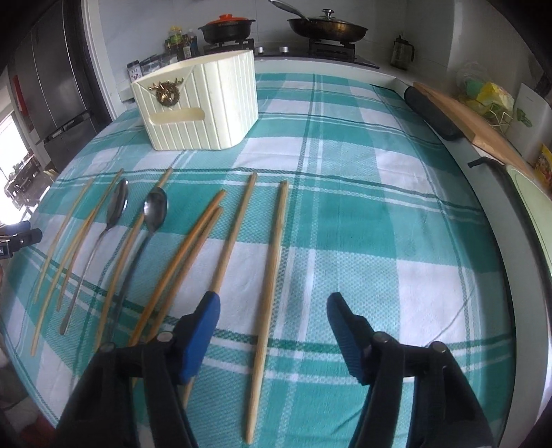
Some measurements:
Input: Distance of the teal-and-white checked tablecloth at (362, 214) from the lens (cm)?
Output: ~19.2 centimeters
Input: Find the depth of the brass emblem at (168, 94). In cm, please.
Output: ~19.5 centimeters
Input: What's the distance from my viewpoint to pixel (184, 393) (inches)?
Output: ~4.3 inches
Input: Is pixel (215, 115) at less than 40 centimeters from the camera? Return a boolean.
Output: true
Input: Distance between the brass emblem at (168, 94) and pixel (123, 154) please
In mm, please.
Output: ~182 millimeters
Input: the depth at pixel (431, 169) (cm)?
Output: ~23.4 centimeters
